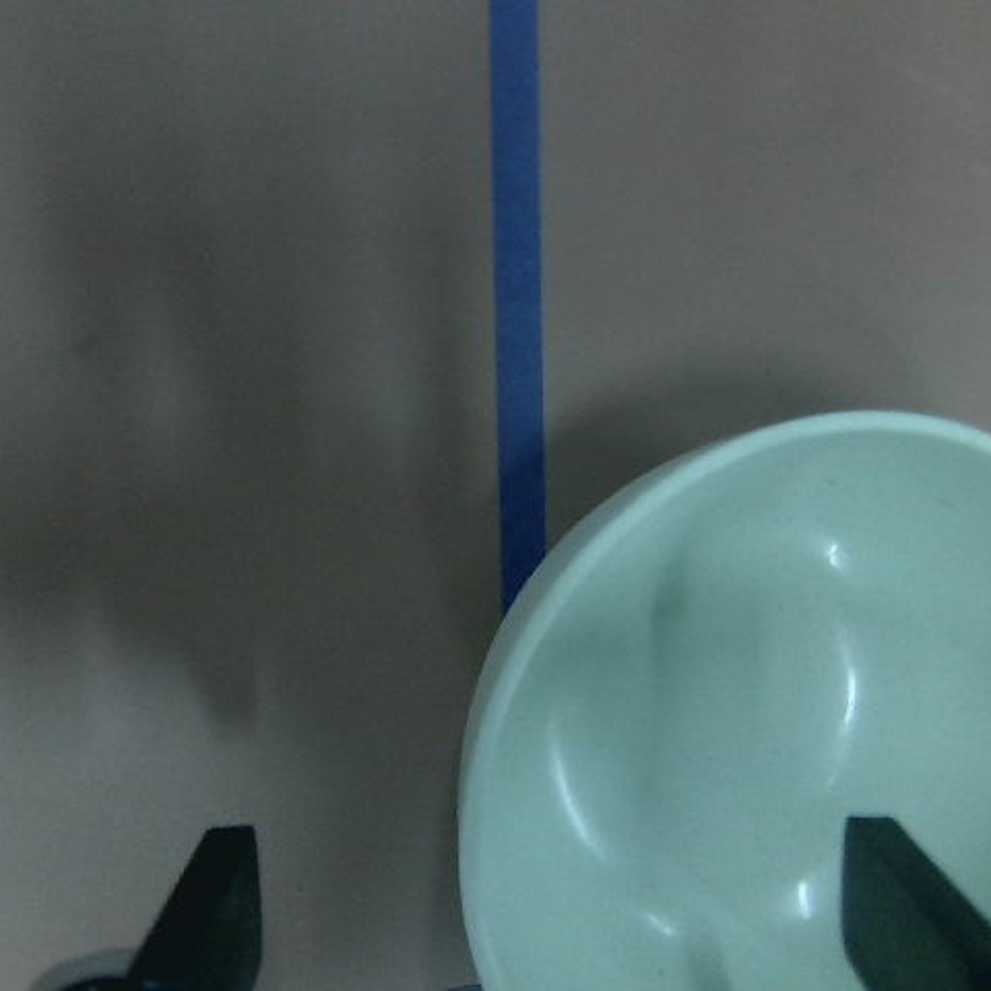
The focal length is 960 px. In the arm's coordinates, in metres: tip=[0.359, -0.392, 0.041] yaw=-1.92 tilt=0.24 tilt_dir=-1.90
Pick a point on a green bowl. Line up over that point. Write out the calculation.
Green bowl: at (843, 614)
Going straight down, the gripper lands at: (511, 794)
Error right in the picture ≈ 0.076 m
Error up in the picture ≈ 0.027 m
Picture right, in the arm's axes = (cos(yaw), sin(yaw)) = (cos(-1.92), sin(-1.92)) = (-0.342, -0.940)
Picture up, in the arm's axes = (-sin(yaw), cos(yaw)) = (0.940, -0.342)
Move = error right * picture right + error up * picture up = 0.076 * (-0.342, -0.940) + 0.027 * (0.940, -0.342) = (-0.001, -0.081) m
Goal = tip + move = (0.359, -0.392) + (-0.001, -0.081) = (0.358, -0.473) m
Distance to move = sqrt((-0.001)^2 + (-0.081)^2) = 0.081 m
Lined up before the move (within 0.02 m)? 0.081 >= 0.02, so no
